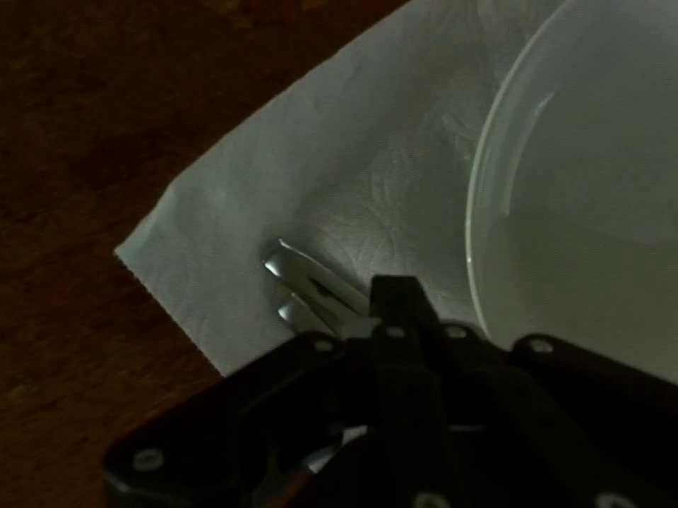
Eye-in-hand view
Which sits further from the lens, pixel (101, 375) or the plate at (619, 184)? plate at (619, 184)
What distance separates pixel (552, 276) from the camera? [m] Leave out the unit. 0.266
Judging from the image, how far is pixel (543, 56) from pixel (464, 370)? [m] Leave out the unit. 0.177
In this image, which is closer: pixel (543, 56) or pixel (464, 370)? pixel (464, 370)
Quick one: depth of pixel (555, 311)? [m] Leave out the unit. 0.269
